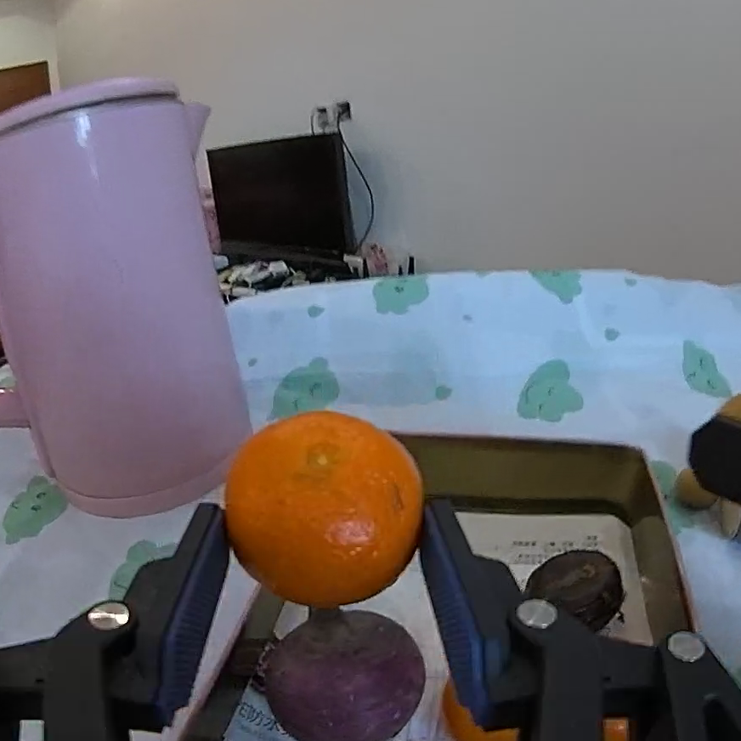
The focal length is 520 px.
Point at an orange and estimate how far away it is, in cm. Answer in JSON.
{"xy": [321, 491], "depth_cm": 10.4}
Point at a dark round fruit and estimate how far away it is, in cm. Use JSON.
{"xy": [345, 679], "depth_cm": 13.0}
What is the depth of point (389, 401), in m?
0.36
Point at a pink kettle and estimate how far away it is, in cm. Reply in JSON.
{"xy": [76, 184], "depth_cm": 21.0}
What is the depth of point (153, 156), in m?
0.23
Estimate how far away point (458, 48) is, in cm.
128.8
